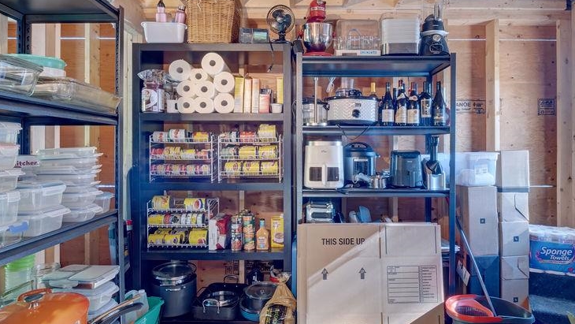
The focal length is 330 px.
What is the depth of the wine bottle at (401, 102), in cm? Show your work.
Edge pixels: (402, 79), (400, 124)
Physical size ≈ 29.8 cm
Size in the image = √((402 - 400)² + (124 - 79)²) = 45 px
Depth = focal length · physical size / size in the image = 330 · 29.8 / 45 = 218.5 cm
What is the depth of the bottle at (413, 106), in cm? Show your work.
Edge pixels: (413, 82), (413, 125)
Physical size ≈ 28.3 cm
Size in the image = 125 - 82 = 43 px
Depth = focal length · physical size / size in the image = 330 · 28.3 / 43 = 217.2 cm
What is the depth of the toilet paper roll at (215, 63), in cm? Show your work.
Edge pixels: (207, 53), (218, 74)
Physical size ≈ 16.2 cm
Size in the image = √((218 - 207)² + (74 - 53)²) = 24 px
Depth = focal length · physical size / size in the image = 330 · 16.2 / 24 = 222.8 cm
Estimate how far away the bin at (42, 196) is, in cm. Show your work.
Edge pixels: (17, 188), (65, 188)
Physical size ≈ 15.4 cm
Size in the image = 65 - 17 = 48 px
Depth = focal length · physical size / size in the image = 330 · 15.4 / 48 = 105.9 cm
